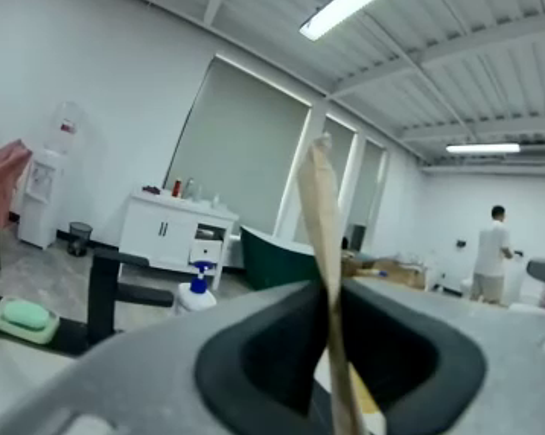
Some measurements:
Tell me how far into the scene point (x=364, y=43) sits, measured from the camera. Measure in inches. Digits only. 70
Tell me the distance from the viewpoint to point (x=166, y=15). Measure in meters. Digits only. 1.97
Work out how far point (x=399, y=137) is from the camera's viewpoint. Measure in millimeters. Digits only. 3456
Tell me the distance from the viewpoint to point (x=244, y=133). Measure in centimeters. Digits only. 276
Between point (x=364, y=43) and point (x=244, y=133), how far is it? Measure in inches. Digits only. 69
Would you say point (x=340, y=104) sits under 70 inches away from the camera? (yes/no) no
